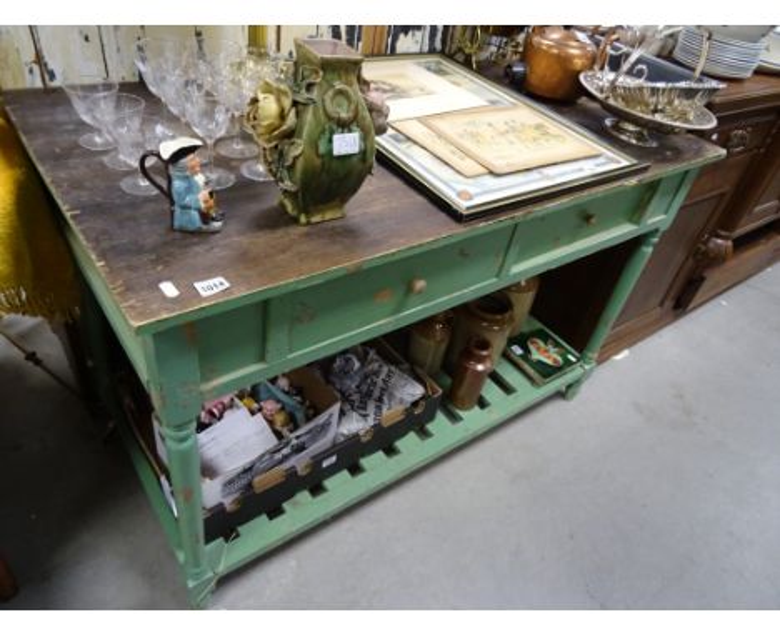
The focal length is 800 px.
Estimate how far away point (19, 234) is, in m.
1.202
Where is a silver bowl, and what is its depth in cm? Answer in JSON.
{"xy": [652, 105], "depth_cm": 157.1}
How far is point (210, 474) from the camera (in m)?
1.390
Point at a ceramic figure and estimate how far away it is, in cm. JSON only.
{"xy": [185, 185], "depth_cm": 106.0}
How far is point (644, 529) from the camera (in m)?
1.771
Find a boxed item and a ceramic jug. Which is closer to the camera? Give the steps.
Boxed item: at (340, 444), depth ≈ 154.7 cm
Ceramic jug: at (317, 129), depth ≈ 108.0 cm
Compare the depths: 108.0 < 154.7
Answer: ceramic jug
